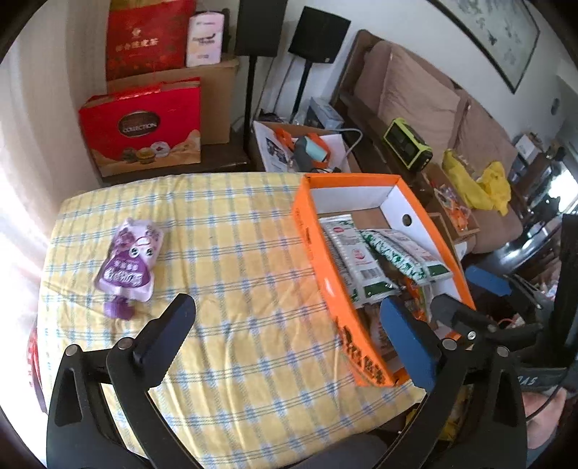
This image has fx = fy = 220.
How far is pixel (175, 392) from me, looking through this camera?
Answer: The camera is 0.156 meters from pixel (175, 392).
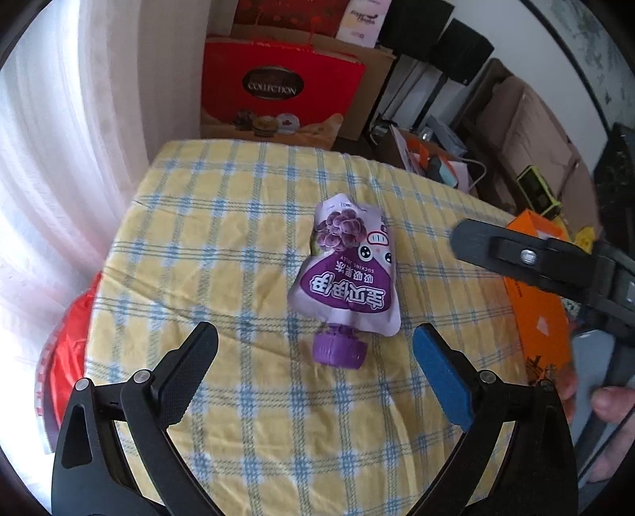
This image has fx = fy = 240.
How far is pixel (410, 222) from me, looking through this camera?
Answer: The camera is 0.230 meters from pixel (410, 222).
